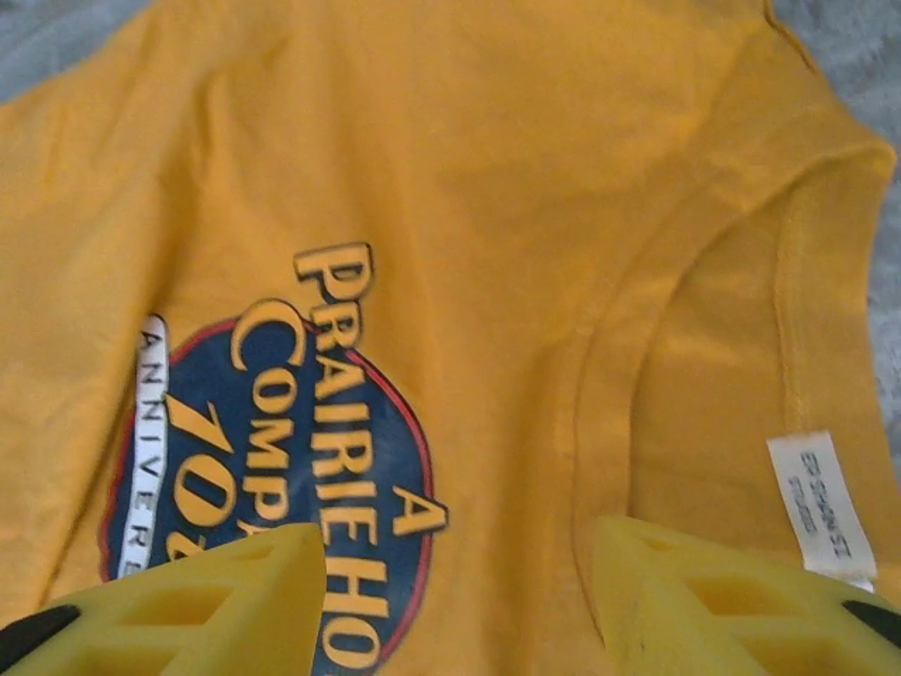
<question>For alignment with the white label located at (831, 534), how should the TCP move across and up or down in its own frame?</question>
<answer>4.4 inches right; 1.9 inches down.</answer>
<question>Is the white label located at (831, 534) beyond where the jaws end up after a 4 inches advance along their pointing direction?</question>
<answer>No.</answer>
